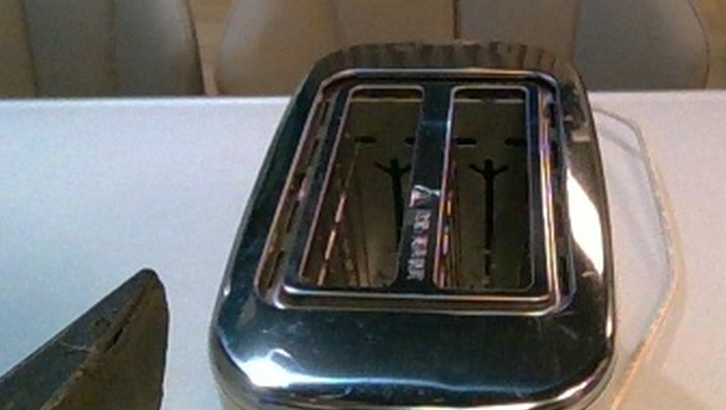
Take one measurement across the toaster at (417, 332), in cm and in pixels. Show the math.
Real span ≈ 14.3 cm
Edge pixels: (212, 332), (612, 332)
Span in the image = 612 - 212 = 400 px
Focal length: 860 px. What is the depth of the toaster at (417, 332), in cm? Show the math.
Depth = focal length * real span / span in the image = 860 * 14.3 / 400 = 30.7 cm
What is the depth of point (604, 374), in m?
0.30
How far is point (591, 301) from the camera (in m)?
0.32
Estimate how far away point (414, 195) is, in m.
0.37
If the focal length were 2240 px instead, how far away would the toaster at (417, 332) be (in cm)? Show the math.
Depth = focal length * real span / span in the image = 2240 * 14.3 / 400 = 80.1 cm
